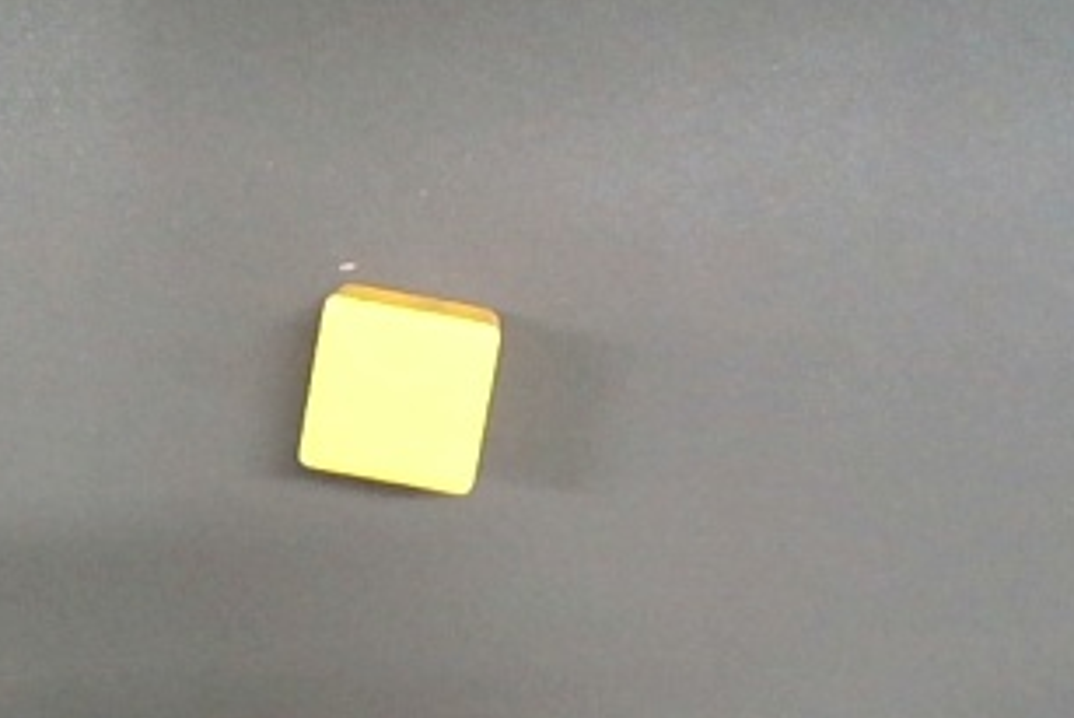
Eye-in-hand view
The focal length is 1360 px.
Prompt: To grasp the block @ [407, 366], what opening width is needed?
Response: 1.9 in

